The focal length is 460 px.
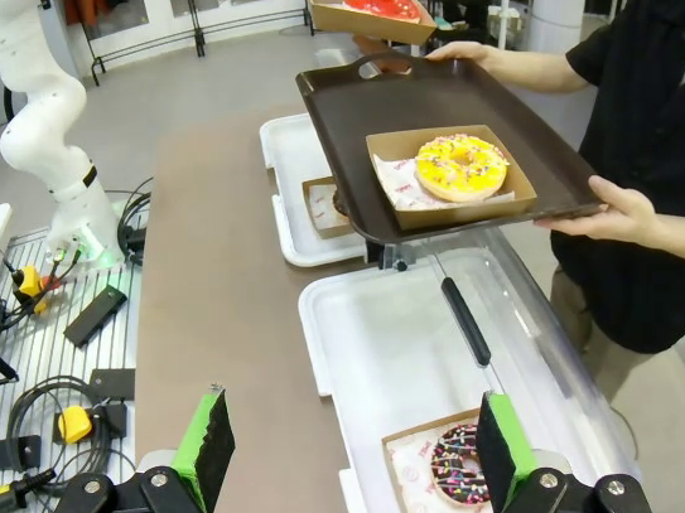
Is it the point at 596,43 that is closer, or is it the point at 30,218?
the point at 596,43

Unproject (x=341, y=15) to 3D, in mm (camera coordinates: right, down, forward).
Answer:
(0, -277, 477)

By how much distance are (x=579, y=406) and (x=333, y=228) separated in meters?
0.45

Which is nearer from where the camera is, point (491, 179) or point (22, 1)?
point (491, 179)

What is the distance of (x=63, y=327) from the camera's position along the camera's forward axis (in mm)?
834

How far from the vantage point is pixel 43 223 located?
225.3 centimetres

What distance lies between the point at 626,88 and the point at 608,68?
6.3 centimetres

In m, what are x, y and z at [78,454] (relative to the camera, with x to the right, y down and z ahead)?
(-0.444, 0.331, 0.632)

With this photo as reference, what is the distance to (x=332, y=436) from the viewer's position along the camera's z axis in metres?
0.52

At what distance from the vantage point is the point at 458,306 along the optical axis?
404 mm

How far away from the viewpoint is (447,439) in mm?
470

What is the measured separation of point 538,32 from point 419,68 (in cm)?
273.2

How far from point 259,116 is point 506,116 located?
65.6 cm

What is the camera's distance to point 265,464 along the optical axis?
500 millimetres

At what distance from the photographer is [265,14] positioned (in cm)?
388.5

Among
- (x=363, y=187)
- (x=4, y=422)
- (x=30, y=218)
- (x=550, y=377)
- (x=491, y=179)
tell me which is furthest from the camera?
(x=30, y=218)

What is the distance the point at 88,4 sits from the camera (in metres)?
3.11

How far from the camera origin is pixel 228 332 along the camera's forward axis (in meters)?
0.64

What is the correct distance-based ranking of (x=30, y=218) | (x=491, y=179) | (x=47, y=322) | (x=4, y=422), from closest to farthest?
(x=491, y=179) < (x=4, y=422) < (x=47, y=322) < (x=30, y=218)

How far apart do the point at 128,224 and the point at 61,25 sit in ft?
10.85

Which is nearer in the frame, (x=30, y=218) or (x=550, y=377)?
(x=550, y=377)

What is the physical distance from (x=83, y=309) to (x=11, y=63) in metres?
0.51

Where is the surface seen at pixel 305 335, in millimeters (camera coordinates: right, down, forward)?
(-48, 104, 594)
